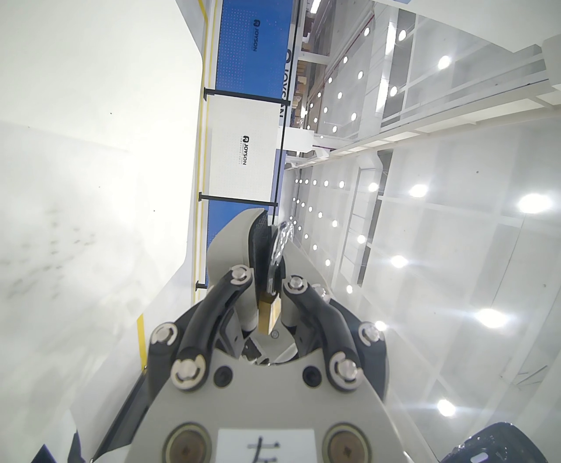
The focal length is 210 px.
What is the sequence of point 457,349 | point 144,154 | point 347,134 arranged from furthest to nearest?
point 347,134, point 457,349, point 144,154

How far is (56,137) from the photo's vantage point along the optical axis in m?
0.180

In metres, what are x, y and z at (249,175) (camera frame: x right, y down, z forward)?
(-0.350, -0.841, 3.092)

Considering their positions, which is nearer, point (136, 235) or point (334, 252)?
point (136, 235)

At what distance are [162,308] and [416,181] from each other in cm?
862.7

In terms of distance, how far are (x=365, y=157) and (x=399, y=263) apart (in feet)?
16.237

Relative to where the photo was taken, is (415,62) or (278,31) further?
(415,62)

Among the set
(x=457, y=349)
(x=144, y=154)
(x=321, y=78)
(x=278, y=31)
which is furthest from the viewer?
(x=321, y=78)

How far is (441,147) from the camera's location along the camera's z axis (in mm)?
6495

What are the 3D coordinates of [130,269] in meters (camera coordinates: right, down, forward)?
(-0.246, 0.064, 0.353)

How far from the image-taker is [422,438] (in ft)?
19.950

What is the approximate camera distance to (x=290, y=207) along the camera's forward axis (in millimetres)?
12556

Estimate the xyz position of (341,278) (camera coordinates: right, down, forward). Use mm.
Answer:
(3326, 2241, 10167)

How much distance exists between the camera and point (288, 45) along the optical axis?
2.605 m

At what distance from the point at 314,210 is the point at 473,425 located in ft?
33.635

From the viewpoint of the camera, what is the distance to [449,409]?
5.643 m

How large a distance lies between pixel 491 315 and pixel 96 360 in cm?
828.1

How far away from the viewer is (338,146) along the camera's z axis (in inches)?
404.95

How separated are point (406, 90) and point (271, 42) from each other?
705.7 centimetres

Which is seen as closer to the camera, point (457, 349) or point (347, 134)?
point (457, 349)

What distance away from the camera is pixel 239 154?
2.996m

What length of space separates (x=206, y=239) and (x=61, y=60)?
131.86 inches

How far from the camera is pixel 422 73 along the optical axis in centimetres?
644.0
